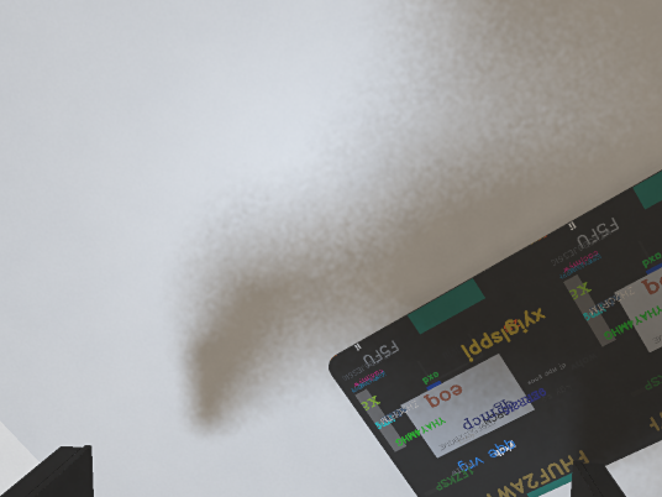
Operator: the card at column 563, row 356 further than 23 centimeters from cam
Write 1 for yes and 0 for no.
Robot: 0
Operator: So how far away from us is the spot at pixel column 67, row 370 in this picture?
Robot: Roughly 14.6 centimeters
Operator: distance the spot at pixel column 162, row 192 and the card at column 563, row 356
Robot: Roughly 9.4 centimeters
